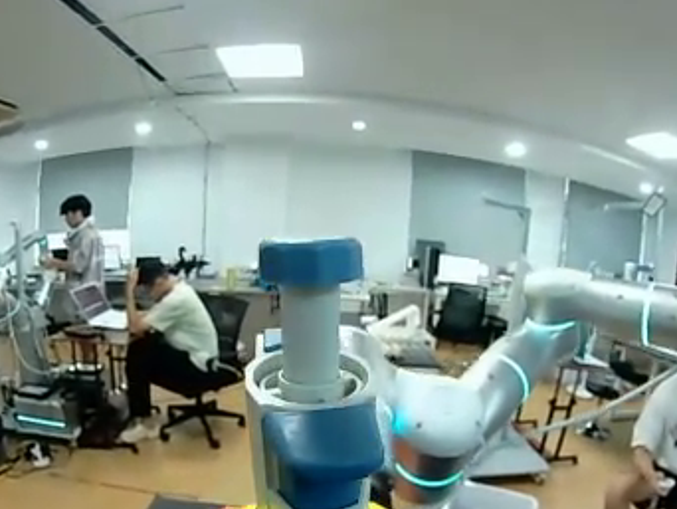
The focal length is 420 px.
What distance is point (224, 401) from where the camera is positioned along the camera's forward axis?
2998 millimetres

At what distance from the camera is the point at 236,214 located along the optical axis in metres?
5.112

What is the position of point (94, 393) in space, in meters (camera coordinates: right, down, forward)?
(-1.599, 0.838, 2.298)

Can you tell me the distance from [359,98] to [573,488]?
11.447ft

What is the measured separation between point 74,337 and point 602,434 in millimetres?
3932

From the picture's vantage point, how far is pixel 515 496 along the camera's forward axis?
1505 millimetres

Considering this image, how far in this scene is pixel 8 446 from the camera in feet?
6.142

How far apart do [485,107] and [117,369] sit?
397.7 cm

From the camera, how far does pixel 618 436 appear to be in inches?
107.04

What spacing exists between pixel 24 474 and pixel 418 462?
2.422m

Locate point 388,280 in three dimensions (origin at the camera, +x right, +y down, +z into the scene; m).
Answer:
(0.662, 0.329, 5.499)

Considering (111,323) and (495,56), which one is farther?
(495,56)

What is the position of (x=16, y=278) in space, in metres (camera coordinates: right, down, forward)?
(-2.247, 0.034, 2.341)

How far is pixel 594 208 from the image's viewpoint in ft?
18.300

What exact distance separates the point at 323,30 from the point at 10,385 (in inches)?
129.90

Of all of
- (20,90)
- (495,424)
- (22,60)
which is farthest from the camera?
(20,90)

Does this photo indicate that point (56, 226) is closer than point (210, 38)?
No

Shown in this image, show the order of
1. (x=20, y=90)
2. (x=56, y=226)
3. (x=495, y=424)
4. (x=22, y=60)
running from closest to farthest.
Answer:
(x=495, y=424) < (x=22, y=60) < (x=20, y=90) < (x=56, y=226)

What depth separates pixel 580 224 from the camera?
5.581m

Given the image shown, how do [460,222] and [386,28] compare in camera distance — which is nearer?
[386,28]

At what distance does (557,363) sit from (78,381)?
8.903 ft

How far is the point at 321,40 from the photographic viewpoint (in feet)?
8.586

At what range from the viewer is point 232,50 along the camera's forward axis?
2.616 m
